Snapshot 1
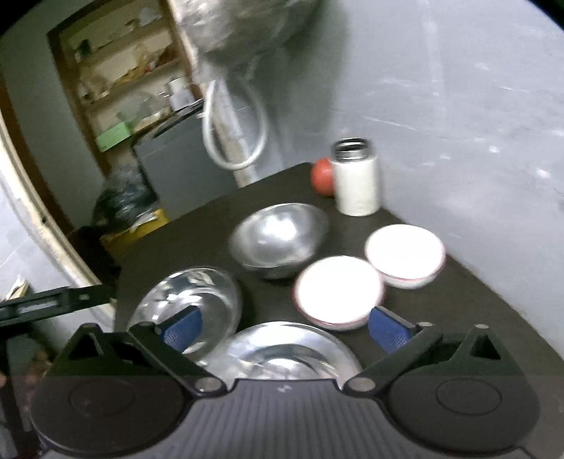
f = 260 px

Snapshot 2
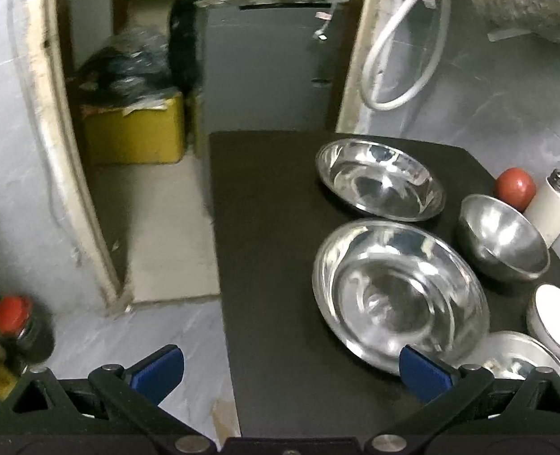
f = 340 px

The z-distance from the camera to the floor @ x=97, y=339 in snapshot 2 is 96.4 cm.
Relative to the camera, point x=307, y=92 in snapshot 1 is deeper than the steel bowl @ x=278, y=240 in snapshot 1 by 6.6 cm.
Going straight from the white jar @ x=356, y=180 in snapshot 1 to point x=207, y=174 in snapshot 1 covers 92.0 cm.
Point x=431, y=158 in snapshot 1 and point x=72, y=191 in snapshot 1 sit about 213.3 cm from each other.
